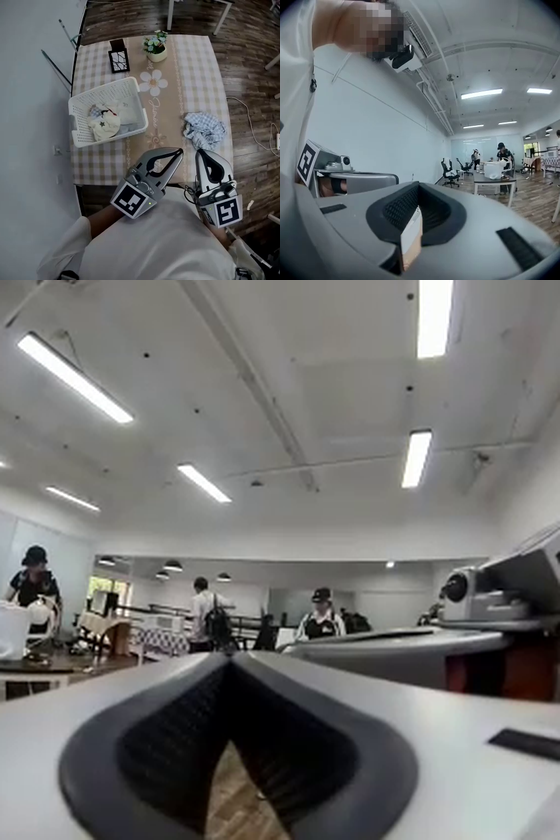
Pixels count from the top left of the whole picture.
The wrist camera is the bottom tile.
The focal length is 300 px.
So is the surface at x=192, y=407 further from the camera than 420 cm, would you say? No.
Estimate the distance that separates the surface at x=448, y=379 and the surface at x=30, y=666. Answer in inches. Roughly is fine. I'd say 142 in.
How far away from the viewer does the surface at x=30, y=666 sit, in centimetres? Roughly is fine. Maybe 118 cm.
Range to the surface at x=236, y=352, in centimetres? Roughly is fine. 193 cm or so.
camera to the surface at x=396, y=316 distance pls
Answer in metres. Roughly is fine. It's roughly 1.68 m from the lens.
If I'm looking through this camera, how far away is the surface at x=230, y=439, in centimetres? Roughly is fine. Looks like 328 cm.
